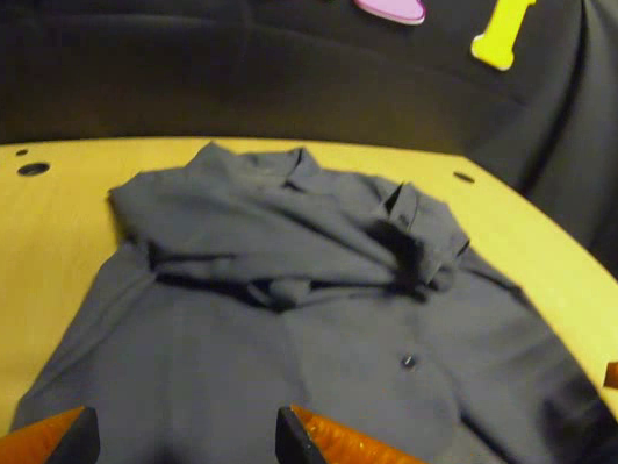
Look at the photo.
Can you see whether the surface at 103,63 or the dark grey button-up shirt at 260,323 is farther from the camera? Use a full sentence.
Ranking the surface at 103,63 and the dark grey button-up shirt at 260,323 by depth, the farther comes out as the surface at 103,63.
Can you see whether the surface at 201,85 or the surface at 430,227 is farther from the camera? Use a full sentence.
Ranking the surface at 201,85 and the surface at 430,227 by depth, the farther comes out as the surface at 201,85.
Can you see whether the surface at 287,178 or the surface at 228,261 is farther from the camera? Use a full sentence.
Ranking the surface at 287,178 and the surface at 228,261 by depth, the farther comes out as the surface at 287,178.
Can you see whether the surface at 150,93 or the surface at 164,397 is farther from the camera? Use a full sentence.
Ranking the surface at 150,93 and the surface at 164,397 by depth, the farther comes out as the surface at 150,93.
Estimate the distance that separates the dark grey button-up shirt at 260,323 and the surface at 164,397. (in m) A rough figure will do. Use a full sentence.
The surface at 164,397 lies at a distance from the dark grey button-up shirt at 260,323 of about 0.10 m.
